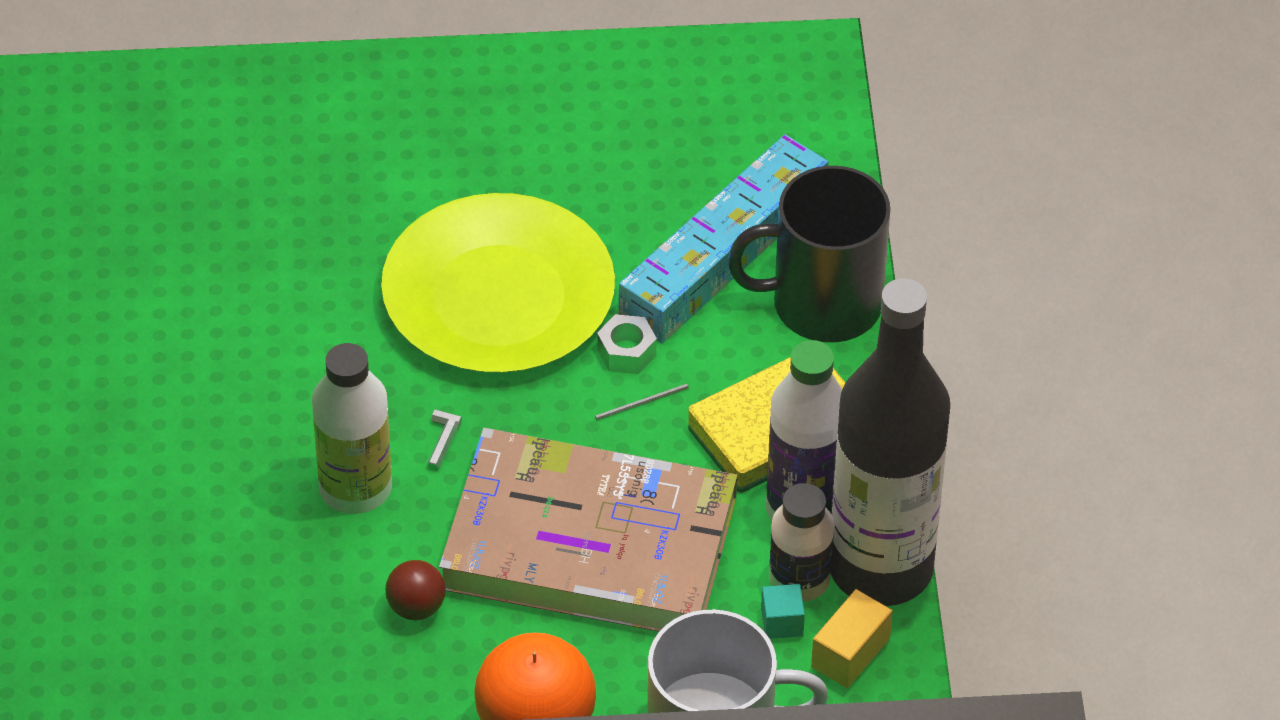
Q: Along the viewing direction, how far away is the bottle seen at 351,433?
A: 3.1 m
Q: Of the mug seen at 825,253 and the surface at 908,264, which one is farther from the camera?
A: the surface at 908,264
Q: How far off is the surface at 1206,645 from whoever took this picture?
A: 4.0 m
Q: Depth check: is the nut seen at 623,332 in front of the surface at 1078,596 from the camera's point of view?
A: yes
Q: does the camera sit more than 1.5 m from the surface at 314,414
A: yes
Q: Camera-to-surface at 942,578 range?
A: 4.1 m
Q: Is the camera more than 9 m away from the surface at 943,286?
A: no
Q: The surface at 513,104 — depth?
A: 3.4 m
